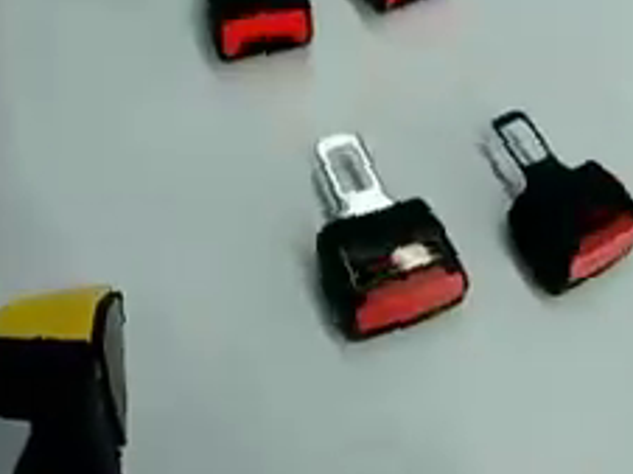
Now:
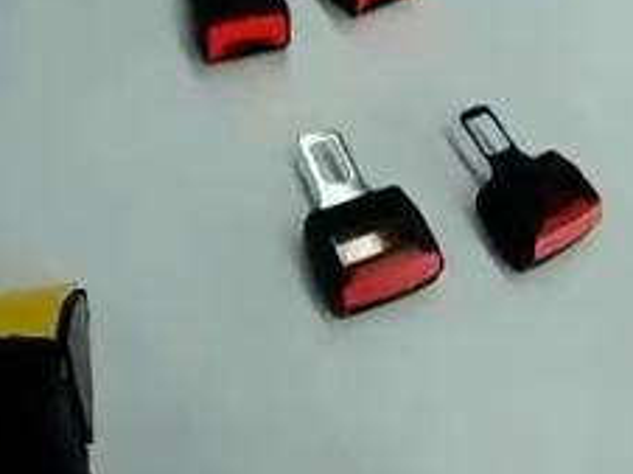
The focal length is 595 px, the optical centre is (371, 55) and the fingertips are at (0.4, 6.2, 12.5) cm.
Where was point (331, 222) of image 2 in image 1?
[347, 236]
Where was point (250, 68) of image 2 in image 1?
[270, 67]
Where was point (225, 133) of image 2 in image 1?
[242, 136]
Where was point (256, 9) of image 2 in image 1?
[277, 4]
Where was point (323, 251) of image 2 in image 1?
[336, 267]
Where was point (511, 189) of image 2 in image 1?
[546, 202]
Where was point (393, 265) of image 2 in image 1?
[413, 285]
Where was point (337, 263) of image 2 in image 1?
[349, 283]
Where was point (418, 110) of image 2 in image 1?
[448, 114]
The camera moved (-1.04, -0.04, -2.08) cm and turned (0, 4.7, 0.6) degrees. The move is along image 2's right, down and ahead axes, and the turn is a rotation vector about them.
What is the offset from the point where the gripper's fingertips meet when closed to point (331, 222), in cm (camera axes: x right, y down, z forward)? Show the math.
Match in image 1: (347, 236)
Lens distortion: small
Without the rotation = (347, 236) rotated by (0, -4.7, -0.6) degrees = (300, 238)
Parallax in x = 300 - 331 = -31 px
Pixels from centre = 300 - 371 = -71 px
Depth = (focal length * move right - pixels from centre * move ahead) / parallax = (595 * (-1.04) - (-71) * (-2.08)) / (-31) = (-618.8 - 147.68) / (-31) = -766.48 / (-31) = 24.7 cm
Right of the camera ~ -1.7 cm
Down from the camera ~ 7.2 cm
From the fingertips = (right, down, depth) - fingertips = (-1.7, 7.2, 24.7) - (0.4, 6.2, 12.5) = (-2.1, 1.0, 12.2) cm
Would the fingertips close on that exact spot? no
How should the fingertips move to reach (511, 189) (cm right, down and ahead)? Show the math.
Match in image 1: (546, 202)
Lens distortion: too large to triangulate
Depth ~ 28.7 cm
Right of the camera ~ 7.0 cm
Down from the camera ~ 6.7 cm
From the fingertips = (right, down, depth) - fingertips = (7.0, 6.7, 28.7) - (0.4, 6.2, 12.5) = (6.6, 0.5, 16.2) cm
Would the fingertips close on that exact spot? no
